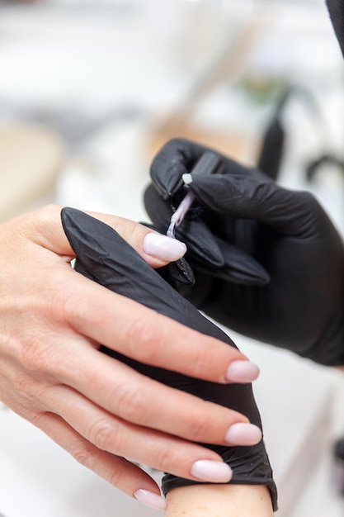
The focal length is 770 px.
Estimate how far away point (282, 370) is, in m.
0.497
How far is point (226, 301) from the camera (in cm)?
47.8
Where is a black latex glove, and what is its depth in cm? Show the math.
Position in the image: (167, 302)
Opposite edges: (68, 208), (274, 505)
Span in pixels = √((274 − 68)² + (505 − 208)²) = 361 px
Physical span ≈ 16.0 cm
Distance = focal length × physical span / span in pixels = 770 × 16.0 / 361 = 34.1 cm
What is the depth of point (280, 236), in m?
0.455
